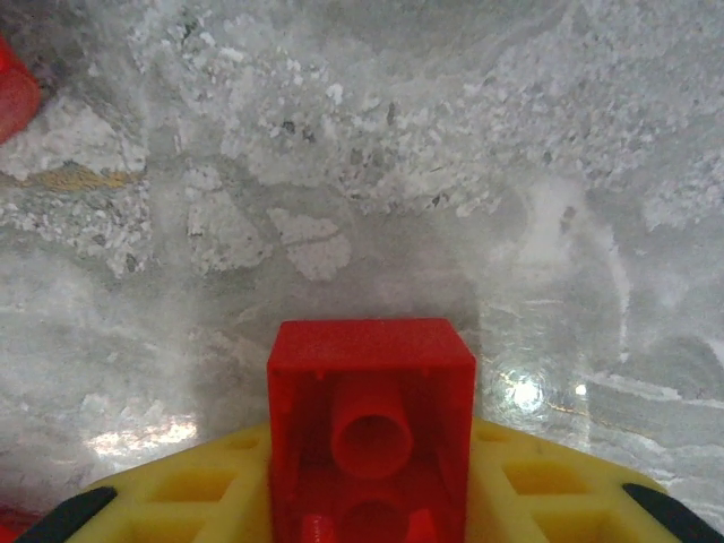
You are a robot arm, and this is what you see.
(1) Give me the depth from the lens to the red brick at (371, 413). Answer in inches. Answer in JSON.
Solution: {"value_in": 2.5}
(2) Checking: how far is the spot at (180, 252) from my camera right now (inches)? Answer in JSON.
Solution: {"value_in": 3.3}
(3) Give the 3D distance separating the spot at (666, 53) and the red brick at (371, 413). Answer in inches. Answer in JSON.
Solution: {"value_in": 3.3}
